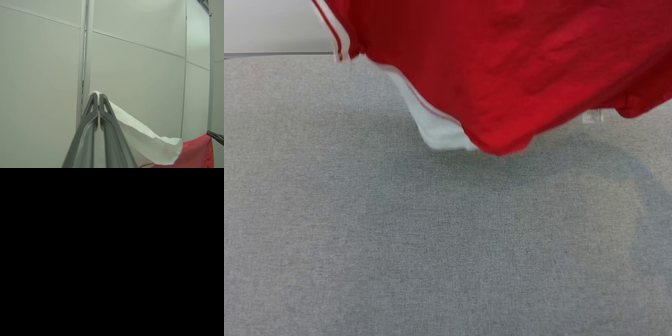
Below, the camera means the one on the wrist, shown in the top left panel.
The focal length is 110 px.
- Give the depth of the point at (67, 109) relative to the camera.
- About 58.4 cm.
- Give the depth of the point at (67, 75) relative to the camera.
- About 58.6 cm.
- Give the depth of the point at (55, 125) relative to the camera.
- About 54.1 cm.
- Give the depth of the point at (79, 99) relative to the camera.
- About 61.6 cm.
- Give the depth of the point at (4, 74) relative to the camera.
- About 42.5 cm.
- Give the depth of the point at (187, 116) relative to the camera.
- About 108.0 cm.
